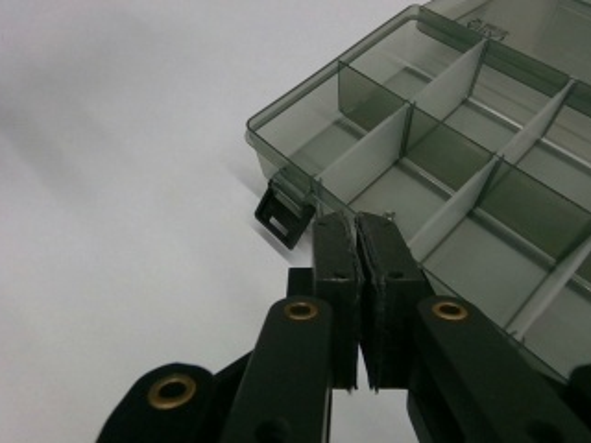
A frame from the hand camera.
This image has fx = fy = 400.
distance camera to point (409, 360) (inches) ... 3.0
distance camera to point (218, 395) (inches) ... 2.3
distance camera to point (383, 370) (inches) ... 3.0
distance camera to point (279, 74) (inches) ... 10.6
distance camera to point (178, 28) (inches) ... 12.1
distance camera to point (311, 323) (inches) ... 2.6
